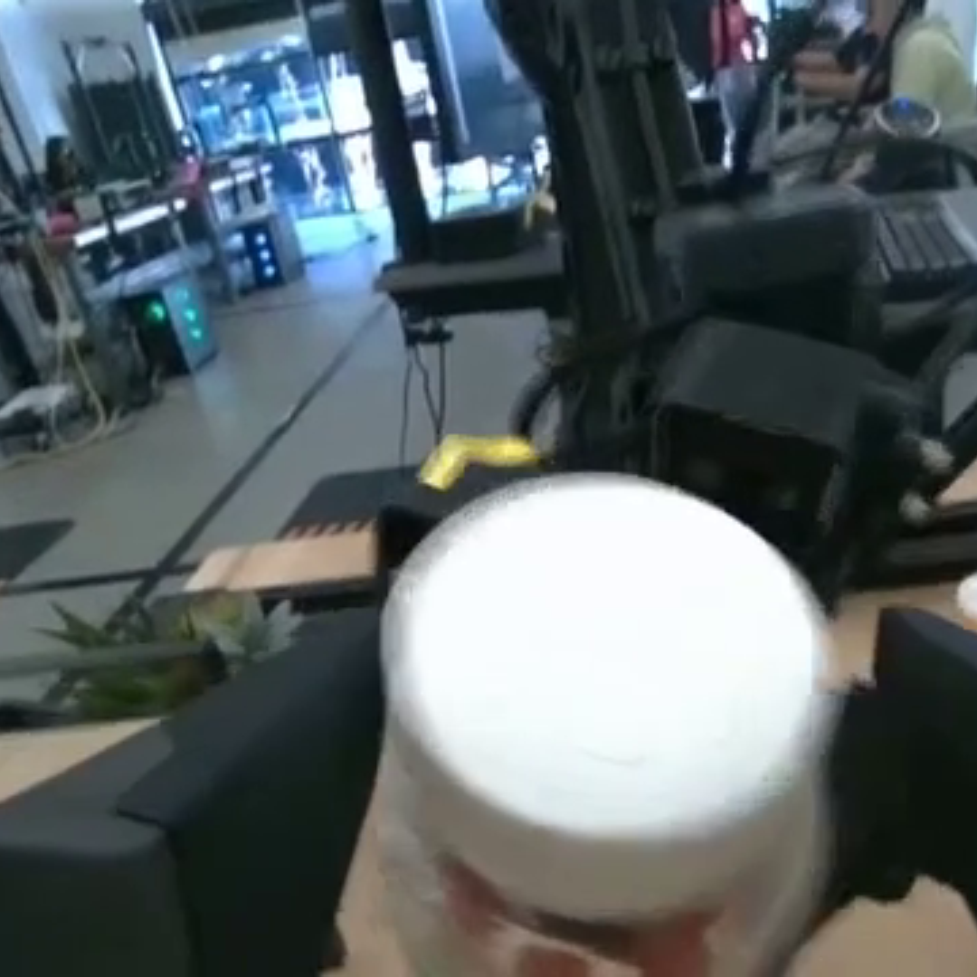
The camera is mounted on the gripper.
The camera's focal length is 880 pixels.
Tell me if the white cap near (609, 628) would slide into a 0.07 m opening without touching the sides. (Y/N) Y.
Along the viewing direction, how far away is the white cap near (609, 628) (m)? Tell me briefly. Maybe 0.103 m.
